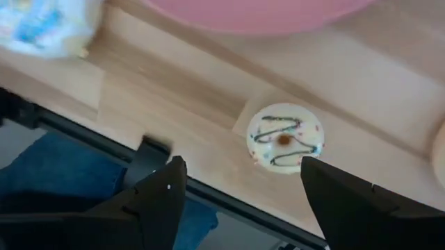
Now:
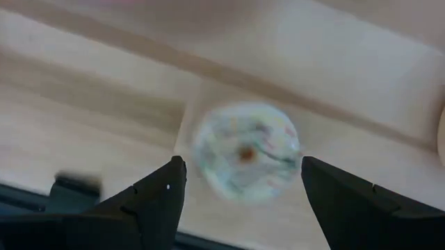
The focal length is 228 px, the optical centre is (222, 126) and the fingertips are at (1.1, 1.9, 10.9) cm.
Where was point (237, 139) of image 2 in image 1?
[280, 129]
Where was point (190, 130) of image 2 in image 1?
[247, 118]
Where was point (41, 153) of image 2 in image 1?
[136, 118]
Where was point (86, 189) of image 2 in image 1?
[162, 148]
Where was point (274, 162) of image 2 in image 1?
[305, 148]
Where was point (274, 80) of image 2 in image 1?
[313, 89]
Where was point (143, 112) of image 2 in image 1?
[215, 99]
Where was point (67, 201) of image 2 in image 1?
[147, 155]
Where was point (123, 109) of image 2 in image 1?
[201, 95]
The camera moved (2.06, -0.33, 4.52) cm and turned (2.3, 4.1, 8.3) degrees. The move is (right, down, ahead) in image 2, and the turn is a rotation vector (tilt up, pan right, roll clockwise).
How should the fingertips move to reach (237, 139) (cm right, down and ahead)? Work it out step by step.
Match in image 1: (280, 129)
Lens distortion: small
With the camera's turn undone = (280, 129) rotated by (-2.3, -4.1, -8.3) degrees = (263, 131)
Parallax in x = 263 − 237 = 26 px
Pixels from centre = 263 − 222 = 41 px
Depth = (focal length × move right − pixels from centre × move ahead) / parallax = (228 × 2.06 − 41 × 4.52) / 26 = (469.68 − 185.32) / 26 = 284.36 / 26 = 10.9 cm
Right of the camera = (x − centre x) × depth / focal length = (237 − 222) × 10.9 / 228 = 0.7 cm
Down from the camera = (y − centre y) × depth / focal length = (139 − 126) × 10.9 / 228 = 0.6 cm
From the fingertips = (right, down, depth) − fingertips = (0.7, 0.6, 10.9) − (1.1, 1.9, 10.9) = (-0.4, -1.3, 0.0) cm
Would closing now pinch that exact spot? maybe
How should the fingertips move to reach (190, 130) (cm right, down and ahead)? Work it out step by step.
Match in image 1: (247, 118)
Lens distortion: small
With the camera's turn undone = (247, 118) rotated by (-2.3, -4.1, -8.3) degrees = (230, 125)
Parallax in x = 230 − 190 = 40 px
Pixels from centre = 230 − 222 = 8 px
Depth = (focal length × move right − pixels from centre × move ahead) / parallax = (228 × 2.06 − 8 × 4.52) / 40 = (469.68 − 36.16) / 40 = 433.52 / 40 = 10.8 cm
Right of the camera = (x − centre x) × depth / focal length = (190 − 222) × 10.8 / 228 = -1.5 cm
Down from the camera = (y − centre y) × depth / focal length = (130 − 126) × 10.8 / 228 = 0.2 cm
From the fingertips = (right, down, depth) − fingertips = (-1.5, 0.2, 10.8) − (1.1, 1.9, 10.9) = (-2.6, -1.7, -0.1) cm
Would closing now pinch that exact spot? maybe
